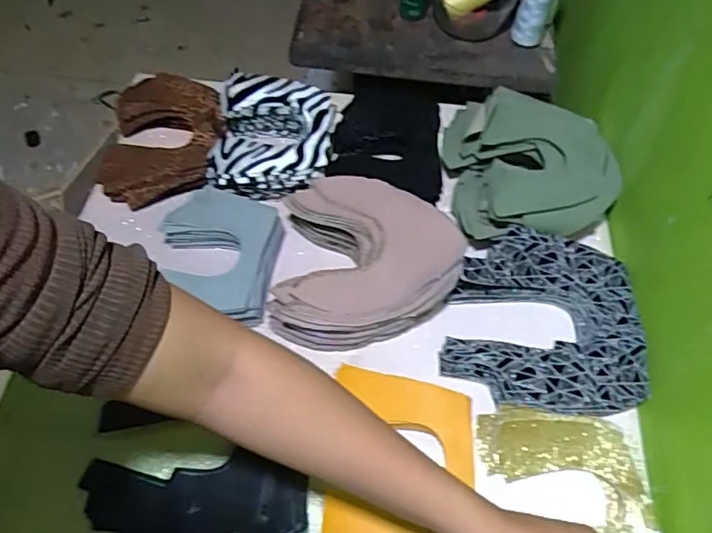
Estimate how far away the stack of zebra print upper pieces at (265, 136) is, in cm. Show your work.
Edge pixels: (285, 77), (260, 200)
True span ~ 15.0 cm
Span in the image = sqrt((285 - 260)**2 + (200 - 77)**2) = 126 px
Focal length ~ 560 px
Depth = focal length * true span / span in the image = 560 * 15.0 / 126 = 66.7 cm
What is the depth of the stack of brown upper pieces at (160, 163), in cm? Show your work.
Edge pixels: (157, 73), (157, 201)
True span ~ 15.7 cm
Span in the image = 201 - 73 = 128 px
Depth = focal length * true span / span in the image = 560 * 15.7 / 128 = 68.7 cm
